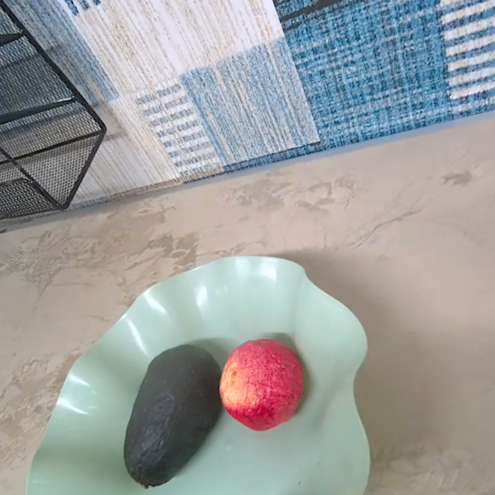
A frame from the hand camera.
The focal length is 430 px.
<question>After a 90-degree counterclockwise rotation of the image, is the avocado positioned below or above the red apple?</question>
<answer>Below</answer>
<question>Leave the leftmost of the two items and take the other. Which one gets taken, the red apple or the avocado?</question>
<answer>The red apple</answer>
